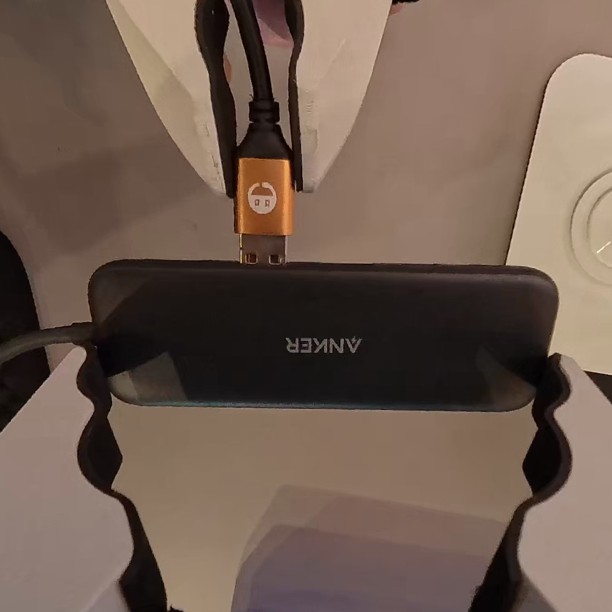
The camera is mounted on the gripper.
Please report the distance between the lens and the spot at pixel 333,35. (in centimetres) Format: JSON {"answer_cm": 12.2}
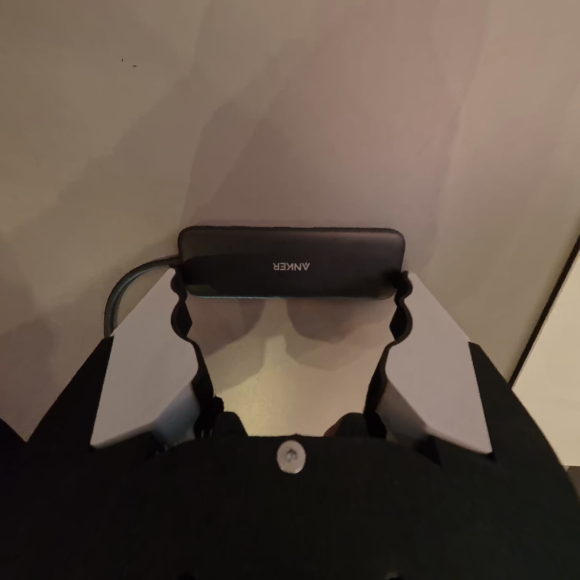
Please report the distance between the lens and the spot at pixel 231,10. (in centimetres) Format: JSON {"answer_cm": 10.3}
